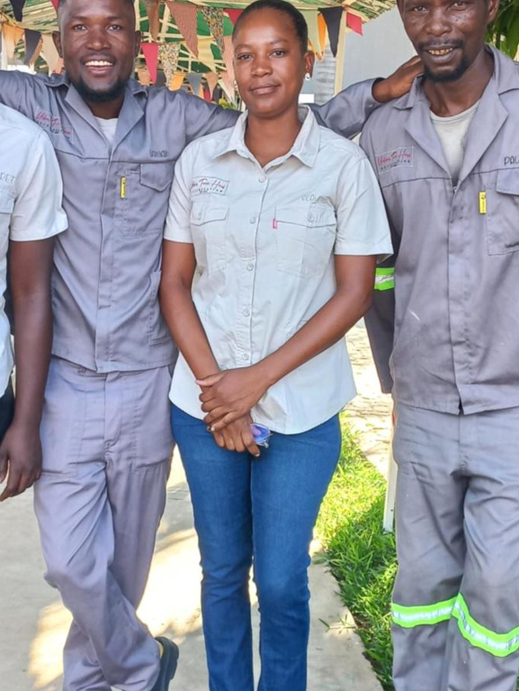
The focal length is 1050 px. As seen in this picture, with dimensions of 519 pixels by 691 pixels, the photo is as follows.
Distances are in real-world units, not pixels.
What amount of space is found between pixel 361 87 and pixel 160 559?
2441 mm

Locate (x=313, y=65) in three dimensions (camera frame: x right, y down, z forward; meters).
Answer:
(0.14, -0.74, 2.85)

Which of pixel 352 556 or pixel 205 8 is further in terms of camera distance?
pixel 205 8

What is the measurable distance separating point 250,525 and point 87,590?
48 cm

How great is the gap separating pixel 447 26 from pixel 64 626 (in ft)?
8.16

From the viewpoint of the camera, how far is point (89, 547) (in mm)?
2839

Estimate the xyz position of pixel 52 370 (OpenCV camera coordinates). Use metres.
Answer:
(-0.57, 0.07, 2.86)

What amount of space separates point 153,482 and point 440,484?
2.66 feet

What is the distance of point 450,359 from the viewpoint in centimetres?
266

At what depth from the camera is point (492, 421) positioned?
2.63 m

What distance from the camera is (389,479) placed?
4641mm

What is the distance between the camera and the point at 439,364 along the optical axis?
8.79 ft

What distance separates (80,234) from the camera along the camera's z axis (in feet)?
9.16

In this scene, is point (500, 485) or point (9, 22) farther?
point (9, 22)

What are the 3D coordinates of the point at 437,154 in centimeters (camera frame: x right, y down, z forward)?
(44, -47, 263)

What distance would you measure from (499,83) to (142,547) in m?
1.60

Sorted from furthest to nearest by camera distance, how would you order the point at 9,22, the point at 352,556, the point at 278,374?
the point at 9,22 → the point at 352,556 → the point at 278,374

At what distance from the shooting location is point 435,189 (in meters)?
2.64

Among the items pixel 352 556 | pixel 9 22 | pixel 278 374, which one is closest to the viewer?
pixel 278 374

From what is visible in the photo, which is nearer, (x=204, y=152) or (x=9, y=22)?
(x=204, y=152)

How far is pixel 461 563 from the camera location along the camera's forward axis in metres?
2.82

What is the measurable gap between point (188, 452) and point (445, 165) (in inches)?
38.6

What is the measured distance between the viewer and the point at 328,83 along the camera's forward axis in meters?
10.1
